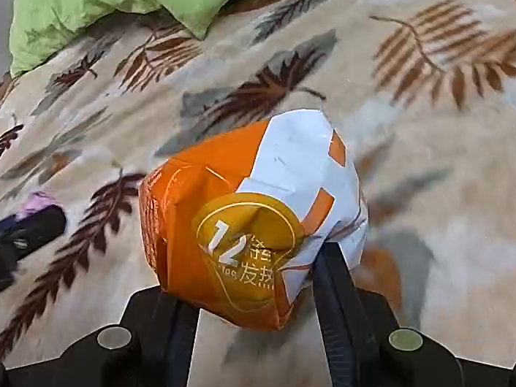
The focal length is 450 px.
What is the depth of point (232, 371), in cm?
22.4
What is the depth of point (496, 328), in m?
0.175
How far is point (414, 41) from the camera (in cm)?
36.0
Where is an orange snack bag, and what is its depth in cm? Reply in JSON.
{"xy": [239, 212], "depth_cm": 9.7}
